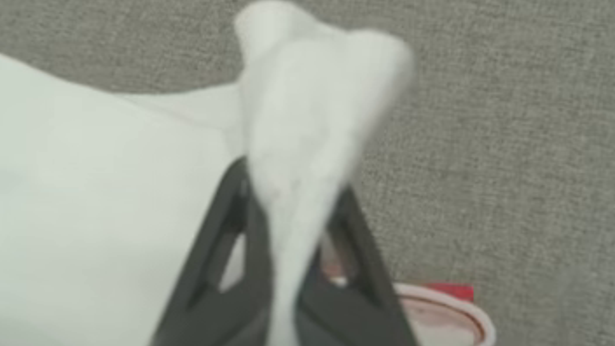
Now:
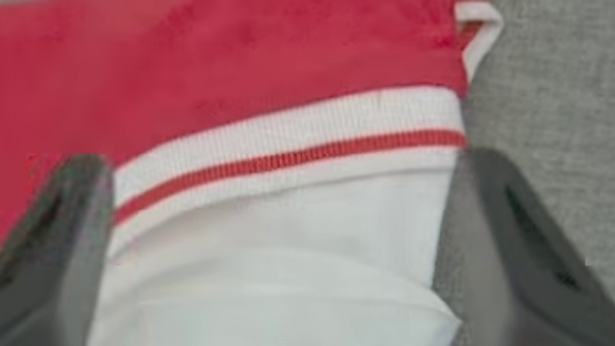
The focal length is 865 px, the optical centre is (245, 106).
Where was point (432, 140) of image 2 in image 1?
out of view
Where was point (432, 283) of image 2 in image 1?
out of view
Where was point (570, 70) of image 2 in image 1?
out of view
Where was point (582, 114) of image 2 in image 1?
out of view
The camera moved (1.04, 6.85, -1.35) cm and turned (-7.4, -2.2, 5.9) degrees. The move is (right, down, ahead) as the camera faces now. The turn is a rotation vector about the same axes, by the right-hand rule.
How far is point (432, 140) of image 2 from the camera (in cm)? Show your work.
In image 1: out of view, so can't triangulate
Depth by eye ~ 17.2 cm
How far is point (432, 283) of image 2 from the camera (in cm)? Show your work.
In image 1: out of view, so can't triangulate
Depth by eye ~ 16.9 cm
